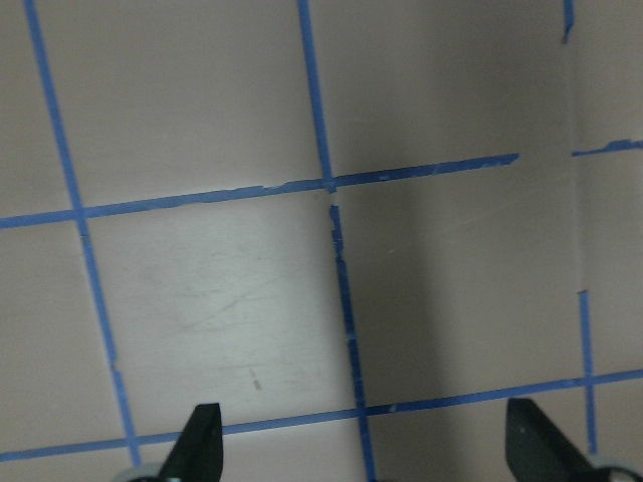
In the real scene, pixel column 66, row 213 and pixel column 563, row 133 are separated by 483 mm, point to point.
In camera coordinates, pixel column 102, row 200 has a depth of 444 mm.
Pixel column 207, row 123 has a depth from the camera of 436 mm.
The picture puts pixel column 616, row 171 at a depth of 458 mm.
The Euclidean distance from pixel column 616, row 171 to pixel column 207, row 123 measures 400 mm.
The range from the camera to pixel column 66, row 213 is 444 mm.
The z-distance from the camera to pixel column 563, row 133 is 450 mm.
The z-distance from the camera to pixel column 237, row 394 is 479 mm.
